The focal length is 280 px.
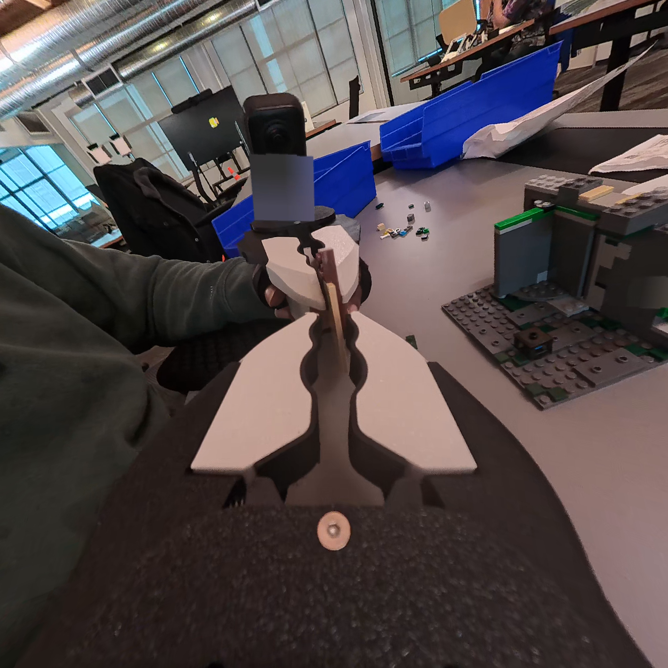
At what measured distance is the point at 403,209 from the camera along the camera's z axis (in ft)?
1.655

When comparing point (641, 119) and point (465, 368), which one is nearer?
point (465, 368)

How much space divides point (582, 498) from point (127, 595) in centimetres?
18.6

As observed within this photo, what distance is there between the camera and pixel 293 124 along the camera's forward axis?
207mm

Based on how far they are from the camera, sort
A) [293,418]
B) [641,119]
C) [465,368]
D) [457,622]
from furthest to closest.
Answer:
1. [641,119]
2. [465,368]
3. [293,418]
4. [457,622]

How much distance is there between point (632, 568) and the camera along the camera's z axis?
0.384 feet

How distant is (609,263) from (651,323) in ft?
0.143

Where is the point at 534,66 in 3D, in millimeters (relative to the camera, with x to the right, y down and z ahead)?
(364, -485, 508)

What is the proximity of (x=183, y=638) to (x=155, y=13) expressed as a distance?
6248mm

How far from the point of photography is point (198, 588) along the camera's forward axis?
1.69 inches

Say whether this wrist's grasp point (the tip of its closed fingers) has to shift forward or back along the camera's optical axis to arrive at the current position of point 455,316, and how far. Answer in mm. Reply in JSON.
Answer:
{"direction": "forward", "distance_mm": 113}

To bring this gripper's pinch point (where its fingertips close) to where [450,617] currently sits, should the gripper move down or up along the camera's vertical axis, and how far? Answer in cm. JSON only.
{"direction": "down", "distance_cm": 4.9}

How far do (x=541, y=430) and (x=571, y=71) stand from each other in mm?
6120

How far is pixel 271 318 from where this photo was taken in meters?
0.342

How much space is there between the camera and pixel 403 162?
0.652m

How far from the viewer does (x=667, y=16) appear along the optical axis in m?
1.182

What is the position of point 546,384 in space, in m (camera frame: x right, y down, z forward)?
(0.137, 0.033, 0.180)

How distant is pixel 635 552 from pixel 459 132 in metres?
0.647

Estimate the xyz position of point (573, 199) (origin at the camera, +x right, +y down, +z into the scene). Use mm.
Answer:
(160, -90, 188)

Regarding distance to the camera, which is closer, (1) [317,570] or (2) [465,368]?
(1) [317,570]

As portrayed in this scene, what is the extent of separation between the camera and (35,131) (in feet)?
16.333

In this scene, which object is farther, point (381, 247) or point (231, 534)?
point (381, 247)

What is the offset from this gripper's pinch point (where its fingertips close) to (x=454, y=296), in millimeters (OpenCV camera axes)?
(121, -29, 138)

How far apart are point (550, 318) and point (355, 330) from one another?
0.616 feet

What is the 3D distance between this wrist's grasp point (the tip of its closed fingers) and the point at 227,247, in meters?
0.491

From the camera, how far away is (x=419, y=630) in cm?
3.9

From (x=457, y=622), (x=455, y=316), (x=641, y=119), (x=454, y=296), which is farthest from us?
(x=641, y=119)
